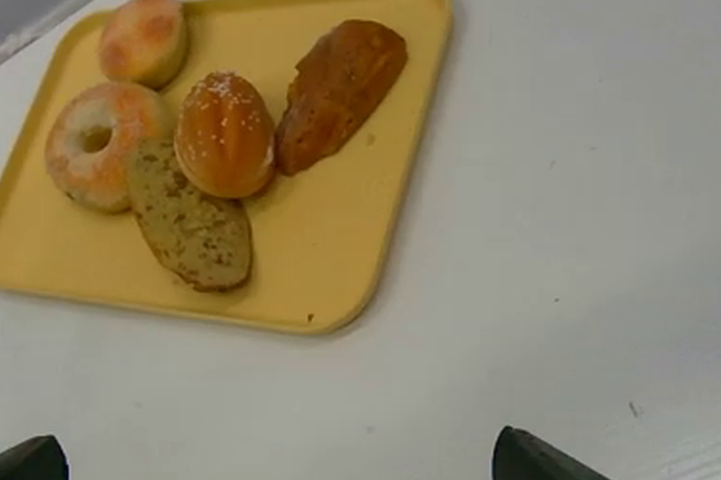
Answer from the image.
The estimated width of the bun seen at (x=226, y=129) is 5.1 cm.
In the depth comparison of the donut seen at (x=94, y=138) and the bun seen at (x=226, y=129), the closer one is the bun.
